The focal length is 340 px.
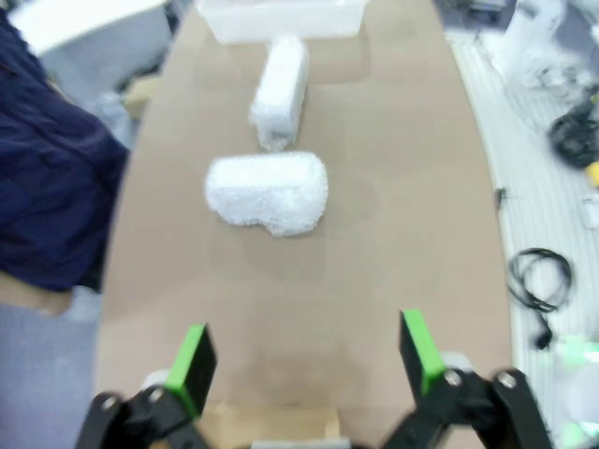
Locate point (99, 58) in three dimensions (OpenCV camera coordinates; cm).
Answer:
(-150.4, -126.7, 197.8)

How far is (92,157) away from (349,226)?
1.619 feet

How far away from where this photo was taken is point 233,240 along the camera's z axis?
470 mm

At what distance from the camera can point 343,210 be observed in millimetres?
473

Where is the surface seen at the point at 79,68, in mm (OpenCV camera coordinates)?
(-1681, -1208, 1961)

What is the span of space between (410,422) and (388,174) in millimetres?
441

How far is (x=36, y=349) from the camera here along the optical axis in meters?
1.352

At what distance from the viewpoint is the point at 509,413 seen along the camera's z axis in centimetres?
7.2

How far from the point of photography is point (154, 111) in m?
0.570

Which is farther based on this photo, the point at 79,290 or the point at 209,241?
the point at 79,290

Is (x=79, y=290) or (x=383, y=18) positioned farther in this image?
(x=79, y=290)

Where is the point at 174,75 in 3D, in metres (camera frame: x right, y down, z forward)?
(-0.257, -0.309, 0.601)

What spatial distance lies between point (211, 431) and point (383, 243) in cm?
34.2

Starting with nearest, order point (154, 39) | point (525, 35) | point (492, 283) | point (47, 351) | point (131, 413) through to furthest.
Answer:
1. point (131, 413)
2. point (492, 283)
3. point (525, 35)
4. point (47, 351)
5. point (154, 39)

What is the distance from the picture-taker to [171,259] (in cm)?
46.7

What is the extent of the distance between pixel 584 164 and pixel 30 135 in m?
1.118

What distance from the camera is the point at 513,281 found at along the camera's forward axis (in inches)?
21.18

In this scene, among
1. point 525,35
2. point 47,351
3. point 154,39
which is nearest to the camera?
point 525,35

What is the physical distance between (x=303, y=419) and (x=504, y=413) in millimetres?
359

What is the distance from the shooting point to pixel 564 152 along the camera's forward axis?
601 mm

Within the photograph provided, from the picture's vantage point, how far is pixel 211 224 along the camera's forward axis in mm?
481

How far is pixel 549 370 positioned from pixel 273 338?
1.700 ft

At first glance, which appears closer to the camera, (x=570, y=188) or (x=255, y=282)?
(x=255, y=282)
